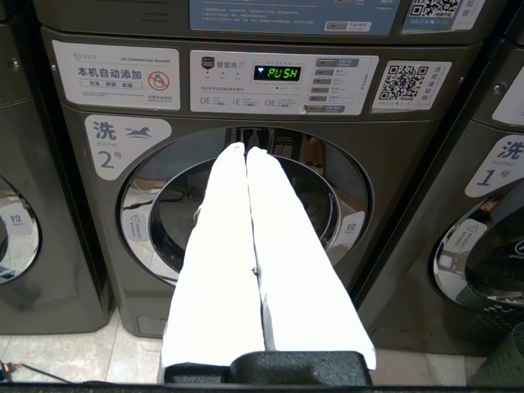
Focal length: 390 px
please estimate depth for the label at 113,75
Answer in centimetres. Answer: 59.9 cm.
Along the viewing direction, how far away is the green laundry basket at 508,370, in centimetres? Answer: 97.1 cm.
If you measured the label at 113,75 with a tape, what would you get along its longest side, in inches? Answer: 7.4 in.
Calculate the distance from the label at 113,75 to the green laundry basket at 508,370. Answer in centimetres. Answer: 117.6 cm.
